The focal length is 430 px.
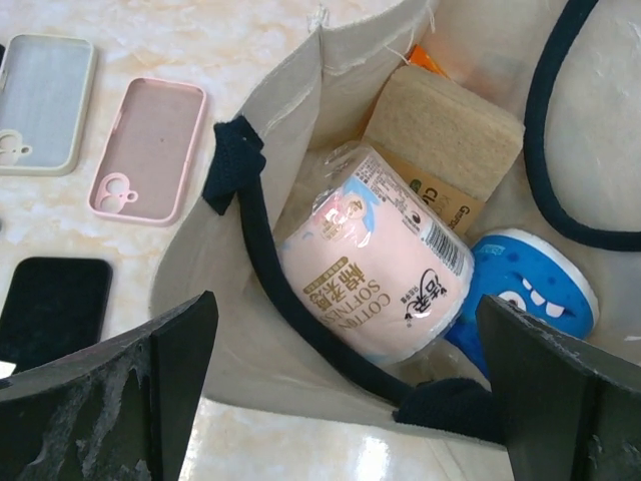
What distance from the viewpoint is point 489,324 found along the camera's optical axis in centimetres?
13.2

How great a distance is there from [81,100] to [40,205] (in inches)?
4.34

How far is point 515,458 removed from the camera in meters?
0.11

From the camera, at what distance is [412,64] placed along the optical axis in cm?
29.7

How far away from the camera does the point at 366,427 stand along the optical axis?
0.34 m

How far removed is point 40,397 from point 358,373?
0.707ft

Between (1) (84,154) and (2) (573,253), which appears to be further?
(1) (84,154)

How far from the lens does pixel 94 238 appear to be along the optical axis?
38.8cm

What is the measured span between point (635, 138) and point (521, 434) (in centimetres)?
22.6

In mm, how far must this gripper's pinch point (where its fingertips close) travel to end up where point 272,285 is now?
120

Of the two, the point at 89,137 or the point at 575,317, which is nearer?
the point at 575,317

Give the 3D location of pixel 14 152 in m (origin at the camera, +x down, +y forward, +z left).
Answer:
(-0.078, 0.411, 0.273)

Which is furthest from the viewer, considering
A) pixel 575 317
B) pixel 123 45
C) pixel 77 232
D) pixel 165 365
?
pixel 123 45

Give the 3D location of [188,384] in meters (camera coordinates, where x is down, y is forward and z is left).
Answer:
(0.041, 0.125, 0.037)

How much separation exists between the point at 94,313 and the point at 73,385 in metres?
0.32

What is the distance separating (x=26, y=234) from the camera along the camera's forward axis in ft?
1.26

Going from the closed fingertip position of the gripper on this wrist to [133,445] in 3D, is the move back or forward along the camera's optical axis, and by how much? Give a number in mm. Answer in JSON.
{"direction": "back", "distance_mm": 53}

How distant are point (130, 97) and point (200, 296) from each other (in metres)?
0.37

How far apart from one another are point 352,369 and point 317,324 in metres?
0.04

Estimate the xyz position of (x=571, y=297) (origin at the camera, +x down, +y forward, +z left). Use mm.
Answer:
(38, 277, -170)

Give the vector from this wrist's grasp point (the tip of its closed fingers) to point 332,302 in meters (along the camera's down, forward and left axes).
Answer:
(0.016, 0.116, 0.002)

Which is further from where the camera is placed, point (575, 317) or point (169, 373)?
point (575, 317)

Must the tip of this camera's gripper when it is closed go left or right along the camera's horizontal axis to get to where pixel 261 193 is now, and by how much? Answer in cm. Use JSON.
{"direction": "left", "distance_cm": 3.6}

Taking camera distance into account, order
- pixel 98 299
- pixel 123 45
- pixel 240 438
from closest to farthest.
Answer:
pixel 240 438, pixel 98 299, pixel 123 45

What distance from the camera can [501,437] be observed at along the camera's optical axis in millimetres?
123

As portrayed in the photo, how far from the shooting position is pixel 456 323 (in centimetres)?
27.2

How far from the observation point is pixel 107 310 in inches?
14.43
